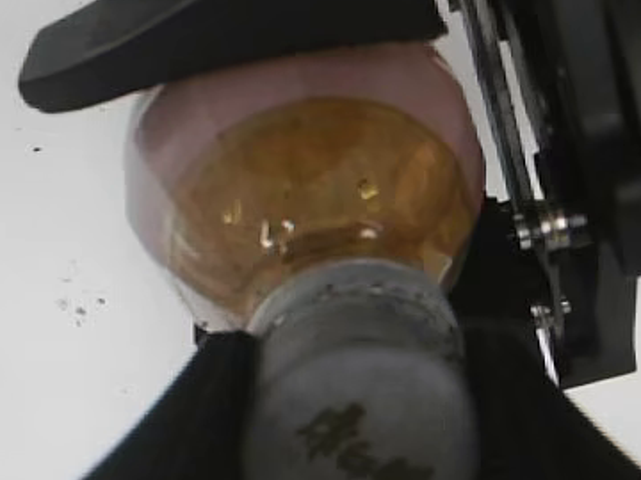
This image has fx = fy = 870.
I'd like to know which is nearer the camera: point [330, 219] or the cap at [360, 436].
the cap at [360, 436]
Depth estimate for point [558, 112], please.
0.13 m
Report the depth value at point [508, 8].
0.14 m
